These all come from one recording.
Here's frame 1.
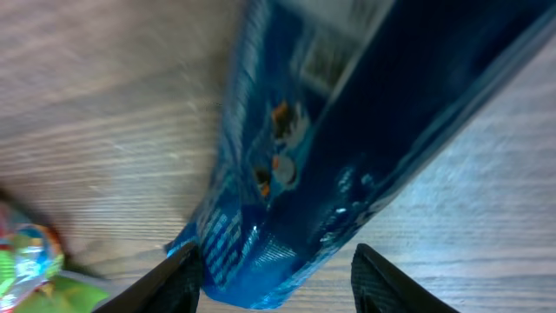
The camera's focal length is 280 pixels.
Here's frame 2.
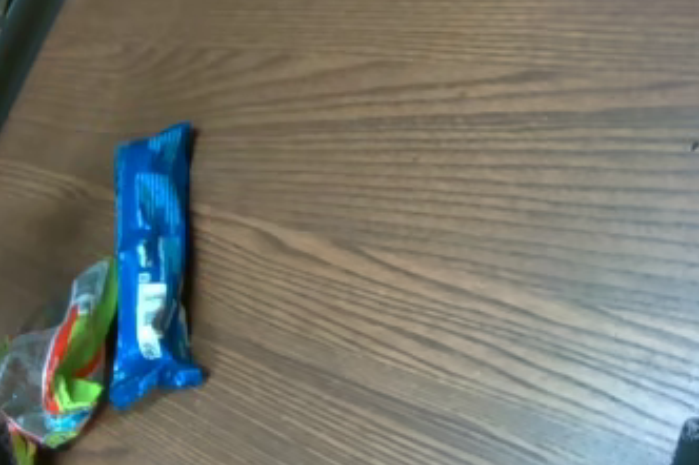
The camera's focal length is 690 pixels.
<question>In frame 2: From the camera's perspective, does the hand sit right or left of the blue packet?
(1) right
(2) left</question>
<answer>(1) right</answer>
